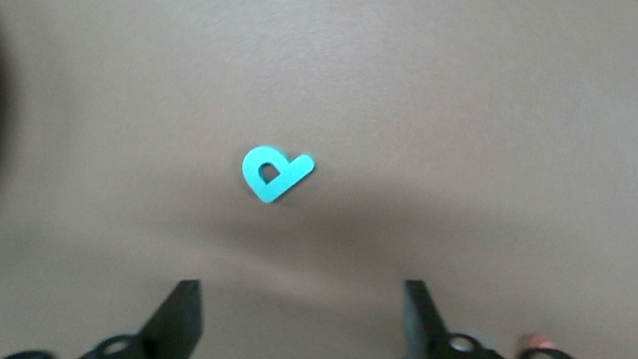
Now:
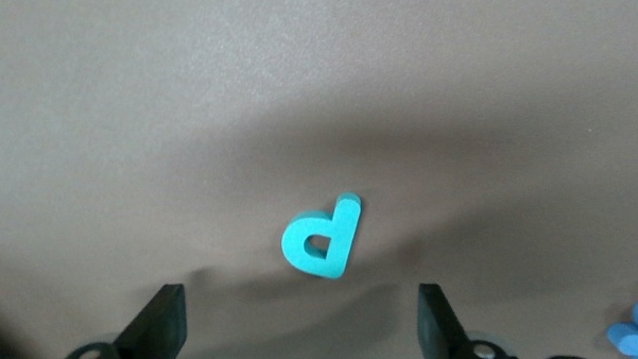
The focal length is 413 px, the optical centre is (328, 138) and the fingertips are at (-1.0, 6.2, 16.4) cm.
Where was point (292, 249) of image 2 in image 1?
[249, 163]
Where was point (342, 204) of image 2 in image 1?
[303, 158]
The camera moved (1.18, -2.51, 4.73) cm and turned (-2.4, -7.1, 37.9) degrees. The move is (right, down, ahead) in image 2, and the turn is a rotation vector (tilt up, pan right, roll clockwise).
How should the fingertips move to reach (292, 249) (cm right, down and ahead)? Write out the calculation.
Same point in image 1: (249, 163)
Lens distortion: small
Without the rotation = (249, 163) rotated by (2.4, 7.1, -37.9) degrees = (324, 173)
Disparity in y = 173 - 249 = -76 px
Pixels from centre = 173 - 138 = 35 px
Depth = (focal length * move down - pixels from centre * move ahead) / disparity = (413 * (-2.51) - 35 * 4.73) / (-76) = (-1036.63 - 165.55) / (-76) = -1202.18 / (-76) = 15.8 cm
Right of the camera = (x - centre x) * depth / focal length = (292 - 328) * 15.8 / 413 = -1.4 cm
Down from the camera = (y - centre y) * depth / focal length = (249 - 138) * 15.8 / 413 = 4.2 cm
Offset = (right, down, depth) - fingertips = (-1.4, 4.2, 15.8) - (-1.0, 6.2, 16.4) = (-0.4, -2.0, -0.6) cm
Between the fingers? no
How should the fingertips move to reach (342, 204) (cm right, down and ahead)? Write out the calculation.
Same point in image 1: (303, 158)
Lens distortion: small
Without the rotation = (303, 158) rotated by (2.4, 7.1, -37.9) degrees = (363, 137)
Disparity in y = 137 - 204 = -67 px
Pixels from centre = 137 - 138 = -1 px
Depth = (focal length * move down - pixels from centre * move ahead) / disparity = (413 * (-2.51) - (-1) * 4.73) / (-67) = (-1036.63 - (-4.73)) / (-67) = -1031.9 / (-67) = 15.4 cm
Right of the camera = (x - centre x) * depth / focal length = (342 - 328) * 15.4 / 413 = 0.5 cm
Down from the camera = (y - centre y) * depth / focal length = (204 - 138) * 15.4 / 413 = 2.5 cm
Offset = (right, down, depth) - fingertips = (0.5, 2.5, 15.4) - (-1.0, 6.2, 16.4) = (1.5, -3.7, -1.0) cm
Between the fingers? no
